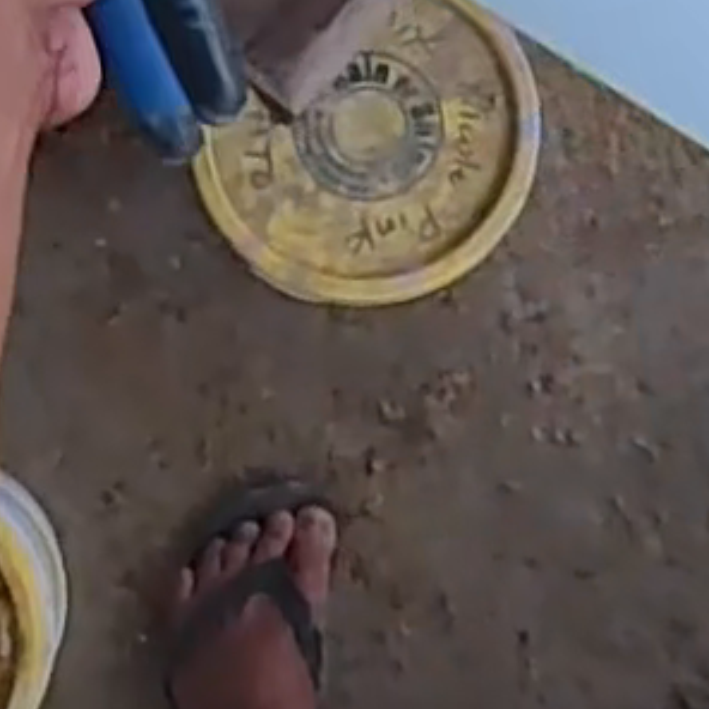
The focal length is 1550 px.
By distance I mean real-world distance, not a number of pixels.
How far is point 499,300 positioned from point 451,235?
0.650 ft

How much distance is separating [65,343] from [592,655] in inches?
16.61

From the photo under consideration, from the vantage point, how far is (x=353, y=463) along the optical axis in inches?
43.19

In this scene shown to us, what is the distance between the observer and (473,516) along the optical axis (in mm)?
1104

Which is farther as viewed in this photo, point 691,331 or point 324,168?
point 691,331

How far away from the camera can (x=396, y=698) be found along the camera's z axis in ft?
3.66

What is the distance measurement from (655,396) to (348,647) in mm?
275

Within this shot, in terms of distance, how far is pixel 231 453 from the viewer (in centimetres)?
109.9

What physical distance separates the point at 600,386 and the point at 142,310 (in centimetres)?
32.1

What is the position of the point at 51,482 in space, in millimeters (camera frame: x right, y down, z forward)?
(-210, 89, 1080)

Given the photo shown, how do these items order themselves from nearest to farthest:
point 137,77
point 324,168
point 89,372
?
point 137,77, point 324,168, point 89,372

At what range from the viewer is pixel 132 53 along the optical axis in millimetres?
434

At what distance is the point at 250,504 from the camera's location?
107.2 centimetres

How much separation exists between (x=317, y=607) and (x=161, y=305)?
9.08 inches

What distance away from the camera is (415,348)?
1.09m

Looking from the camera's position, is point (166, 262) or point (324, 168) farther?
point (166, 262)

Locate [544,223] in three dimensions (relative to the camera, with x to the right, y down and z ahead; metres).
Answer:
(0.131, -0.091, 1.082)

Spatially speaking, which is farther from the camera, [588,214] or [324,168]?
[588,214]

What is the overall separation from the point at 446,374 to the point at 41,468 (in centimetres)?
28.8

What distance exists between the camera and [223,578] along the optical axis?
105.1cm

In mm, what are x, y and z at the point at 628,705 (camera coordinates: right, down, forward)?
(185, 237, 1107)

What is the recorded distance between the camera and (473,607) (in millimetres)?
1112

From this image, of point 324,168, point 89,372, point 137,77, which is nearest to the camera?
point 137,77
